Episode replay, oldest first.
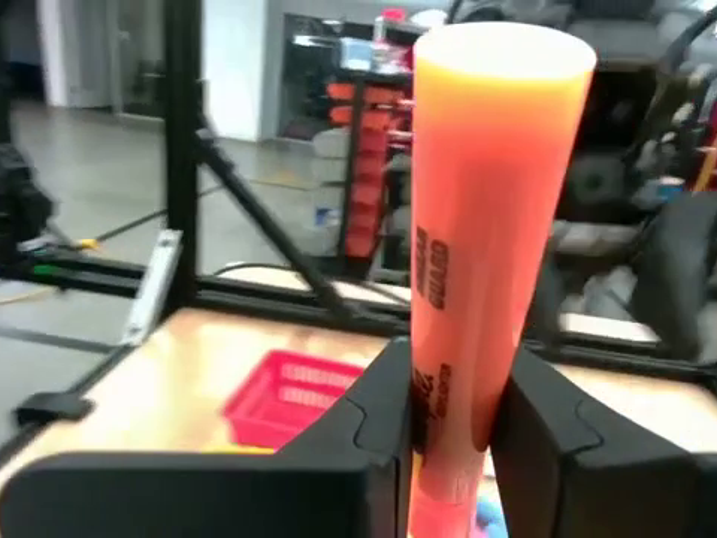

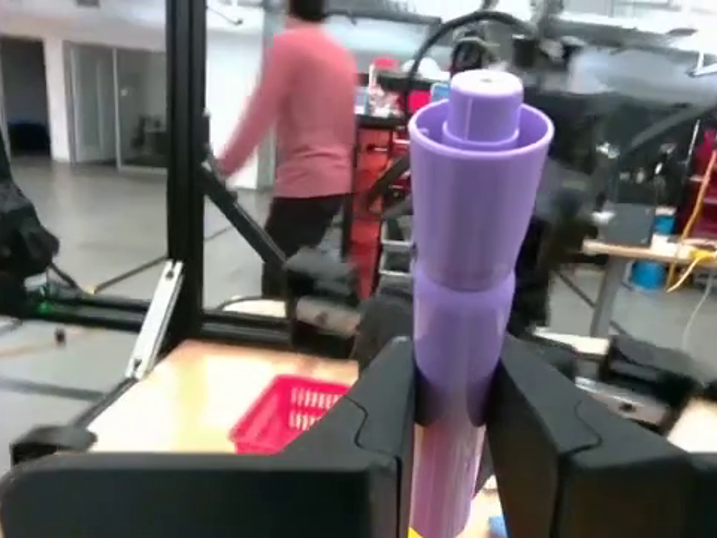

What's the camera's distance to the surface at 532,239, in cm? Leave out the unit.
19.5
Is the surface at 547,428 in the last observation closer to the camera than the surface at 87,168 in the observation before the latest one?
Yes.
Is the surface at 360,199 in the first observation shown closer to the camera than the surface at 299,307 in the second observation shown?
No.
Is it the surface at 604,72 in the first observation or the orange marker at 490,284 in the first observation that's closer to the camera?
orange marker at 490,284 in the first observation
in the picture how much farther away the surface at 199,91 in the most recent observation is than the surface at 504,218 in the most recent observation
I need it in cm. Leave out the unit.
52.3
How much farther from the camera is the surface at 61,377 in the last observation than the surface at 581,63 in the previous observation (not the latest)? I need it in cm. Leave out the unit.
205.2
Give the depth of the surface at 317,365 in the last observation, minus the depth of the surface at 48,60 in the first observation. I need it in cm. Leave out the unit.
-472.8
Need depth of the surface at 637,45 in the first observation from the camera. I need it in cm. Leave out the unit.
18.6
